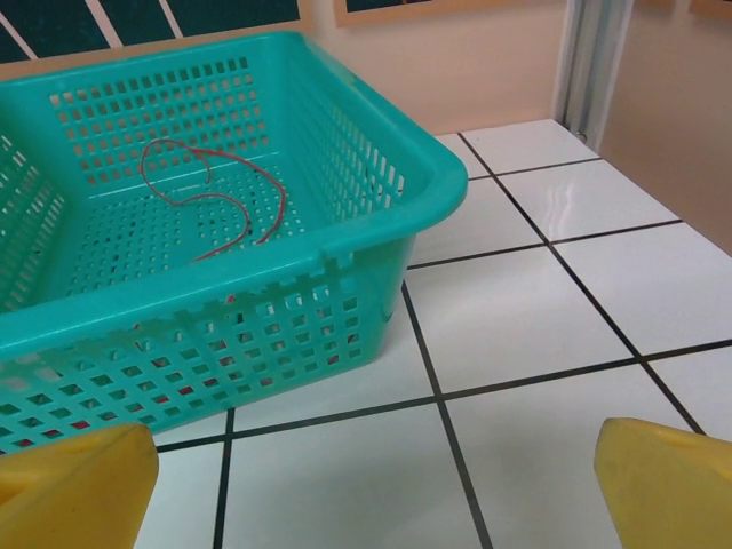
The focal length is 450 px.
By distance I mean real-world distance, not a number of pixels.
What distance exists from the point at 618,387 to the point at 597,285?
73 millimetres

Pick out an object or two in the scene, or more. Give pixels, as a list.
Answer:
- red cable (246, 217)

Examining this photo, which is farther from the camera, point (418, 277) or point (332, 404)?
point (418, 277)

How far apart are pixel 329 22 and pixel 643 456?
42.7cm

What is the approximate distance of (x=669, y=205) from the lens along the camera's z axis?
0.36 meters

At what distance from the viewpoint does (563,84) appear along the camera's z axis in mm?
464

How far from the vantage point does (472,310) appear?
0.26 meters

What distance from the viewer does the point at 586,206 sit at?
324 mm

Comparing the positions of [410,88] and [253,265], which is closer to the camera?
[253,265]

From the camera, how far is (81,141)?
38.7 cm

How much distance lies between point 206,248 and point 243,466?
178mm

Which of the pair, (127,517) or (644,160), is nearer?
(127,517)

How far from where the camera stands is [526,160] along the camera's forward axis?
38.8 cm

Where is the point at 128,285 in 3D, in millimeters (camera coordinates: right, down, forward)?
(-68, 2, 129)

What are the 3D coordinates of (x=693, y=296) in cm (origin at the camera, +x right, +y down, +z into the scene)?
(17.9, 1.0, 24.4)

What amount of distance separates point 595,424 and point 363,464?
0.332 feet

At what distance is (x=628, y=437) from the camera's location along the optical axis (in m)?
0.08

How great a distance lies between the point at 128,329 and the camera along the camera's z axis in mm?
148
